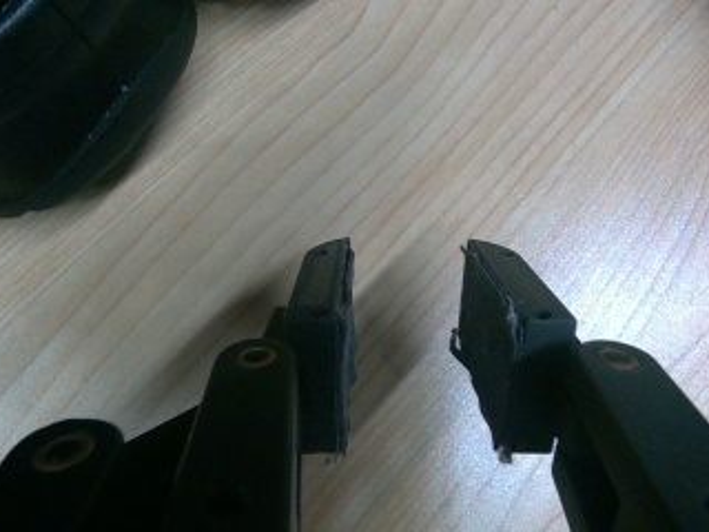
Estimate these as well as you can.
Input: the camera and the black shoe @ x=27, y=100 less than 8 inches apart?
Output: Yes
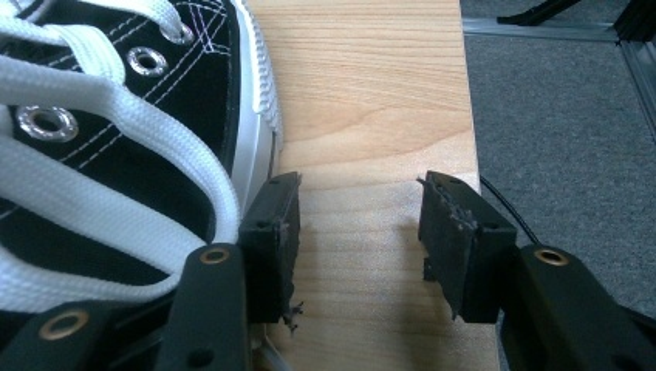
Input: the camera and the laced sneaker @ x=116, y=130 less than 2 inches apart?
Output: No
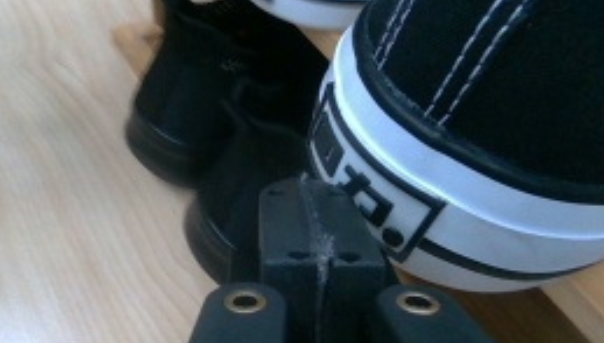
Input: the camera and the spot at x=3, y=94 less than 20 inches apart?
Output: Yes
